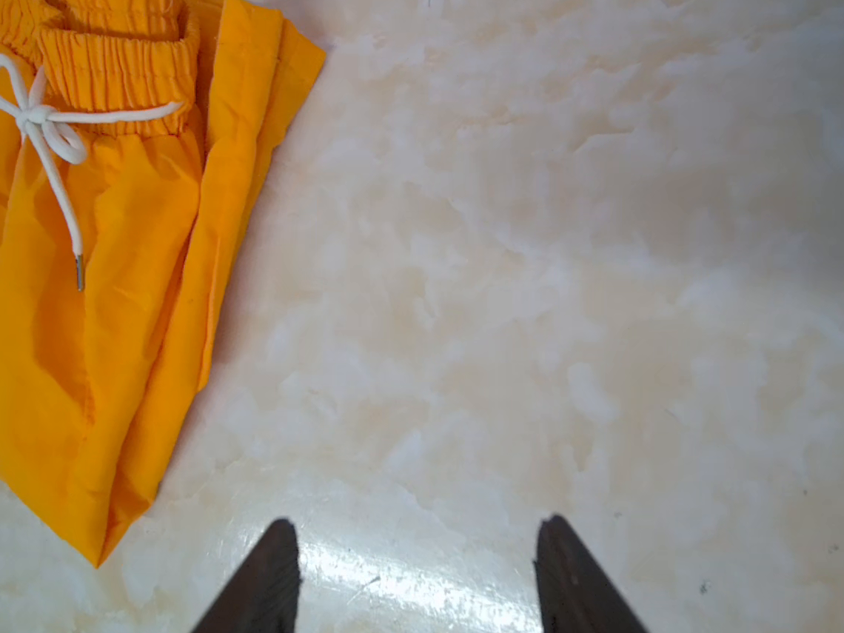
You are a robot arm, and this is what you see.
image from the wrist: is it up or down to get on the white drawstring up
The white drawstring, left or right of the fingertips, and how much (centimetres)? left by 17.7
How far in front of the end effector tip, along its axis, is the white drawstring (centimetres)? Digits only. 18.4
